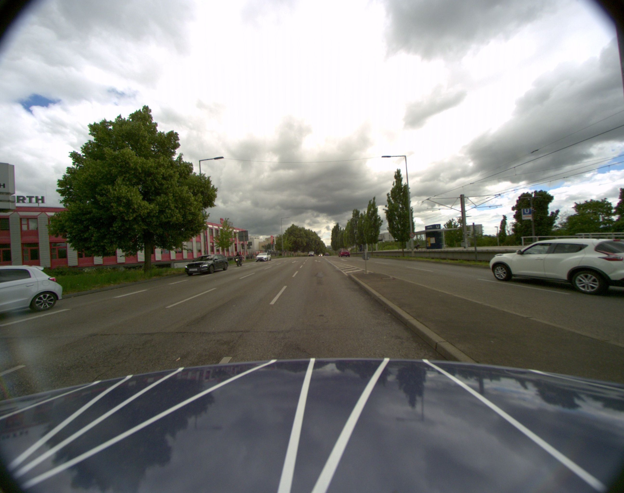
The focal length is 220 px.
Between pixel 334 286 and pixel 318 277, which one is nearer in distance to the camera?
pixel 334 286

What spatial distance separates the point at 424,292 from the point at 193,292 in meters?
8.98

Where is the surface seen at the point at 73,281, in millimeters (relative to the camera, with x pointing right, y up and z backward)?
(-11601, -1549, -10596)

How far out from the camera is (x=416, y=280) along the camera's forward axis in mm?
10238

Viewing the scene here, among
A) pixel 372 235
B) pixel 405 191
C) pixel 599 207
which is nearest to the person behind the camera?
pixel 405 191

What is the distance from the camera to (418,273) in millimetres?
12626

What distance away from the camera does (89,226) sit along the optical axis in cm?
1294

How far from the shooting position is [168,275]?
15714mm

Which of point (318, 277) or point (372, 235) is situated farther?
point (372, 235)

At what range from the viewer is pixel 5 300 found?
5.88 m

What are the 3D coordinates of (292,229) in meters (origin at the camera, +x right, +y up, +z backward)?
(-7.31, 6.74, -76.26)

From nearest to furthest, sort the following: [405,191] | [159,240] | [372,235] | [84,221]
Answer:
1. [84,221]
2. [159,240]
3. [405,191]
4. [372,235]

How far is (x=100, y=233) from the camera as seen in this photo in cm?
1305

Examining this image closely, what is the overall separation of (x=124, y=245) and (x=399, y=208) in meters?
25.5

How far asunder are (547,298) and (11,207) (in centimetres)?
2987

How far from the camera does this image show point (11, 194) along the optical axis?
15514 millimetres

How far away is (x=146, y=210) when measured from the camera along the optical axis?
12.2 meters

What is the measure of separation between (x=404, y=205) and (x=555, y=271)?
19.9m

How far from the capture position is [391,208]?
25.5 metres

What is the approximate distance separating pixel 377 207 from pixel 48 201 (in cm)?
4425

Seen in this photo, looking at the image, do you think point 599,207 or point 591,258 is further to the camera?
point 599,207

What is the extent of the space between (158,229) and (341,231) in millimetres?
59399

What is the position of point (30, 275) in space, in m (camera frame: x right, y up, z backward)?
(-8.43, -0.80, -6.55)
